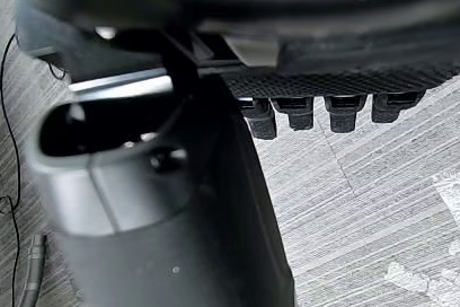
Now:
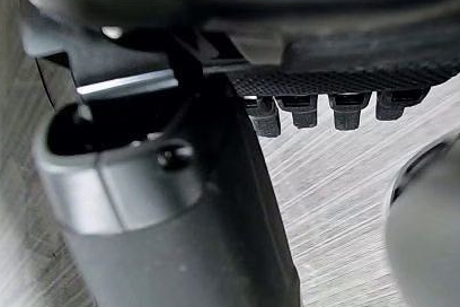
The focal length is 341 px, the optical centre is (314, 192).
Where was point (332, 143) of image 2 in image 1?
hidden
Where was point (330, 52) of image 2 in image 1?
on the gripper
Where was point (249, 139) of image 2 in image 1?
on the gripper
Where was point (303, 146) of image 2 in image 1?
hidden
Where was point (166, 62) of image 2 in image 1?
on the gripper
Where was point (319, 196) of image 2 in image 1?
hidden
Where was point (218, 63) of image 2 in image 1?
on the gripper
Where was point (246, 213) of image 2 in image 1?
on the gripper
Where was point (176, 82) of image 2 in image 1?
on the gripper
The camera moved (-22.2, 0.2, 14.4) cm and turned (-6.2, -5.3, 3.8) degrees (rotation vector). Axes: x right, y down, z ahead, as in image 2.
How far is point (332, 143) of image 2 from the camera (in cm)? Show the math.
Same point in image 1: hidden, so can't triangulate
Estimated depth ≈ 70.0 cm
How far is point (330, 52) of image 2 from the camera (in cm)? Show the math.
Same point in image 1: it moves with the camera, so can't triangulate
Estimated depth ≈ 6.0 cm
